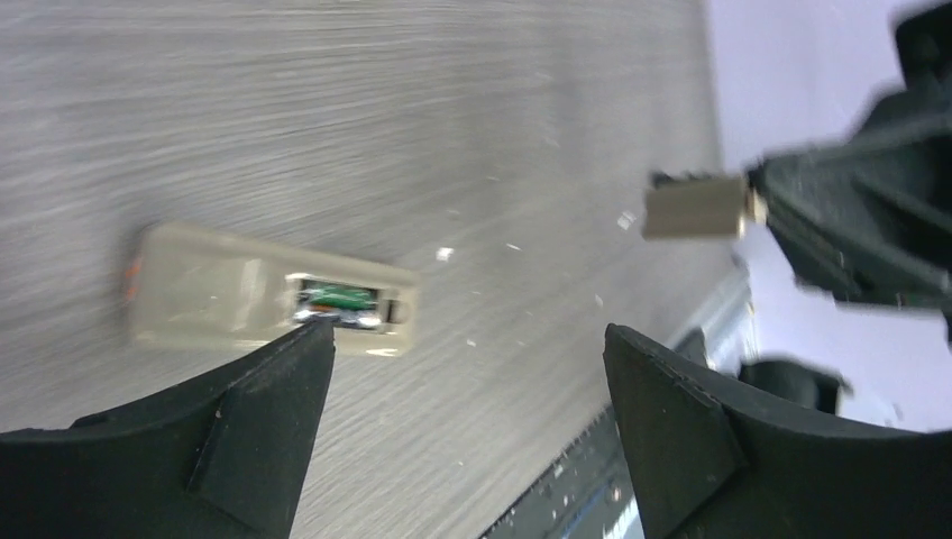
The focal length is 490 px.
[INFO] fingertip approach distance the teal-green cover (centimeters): not in view
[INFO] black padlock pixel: black padlock not visible
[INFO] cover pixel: (697, 208)
